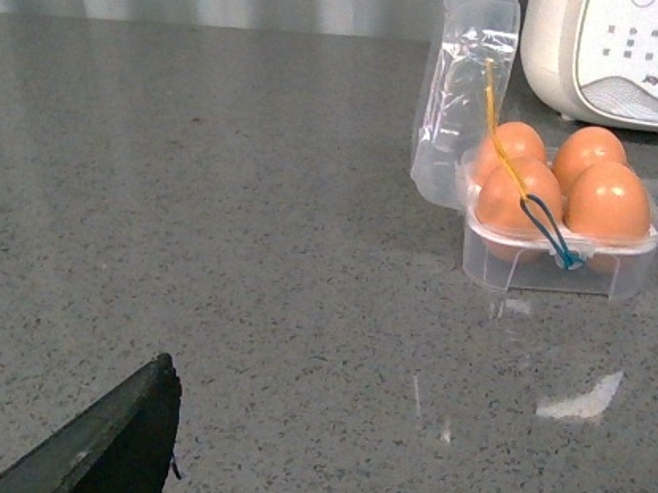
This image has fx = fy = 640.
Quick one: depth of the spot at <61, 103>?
21.4 in
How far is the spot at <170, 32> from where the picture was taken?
29.3 in
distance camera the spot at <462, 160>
11.7 in
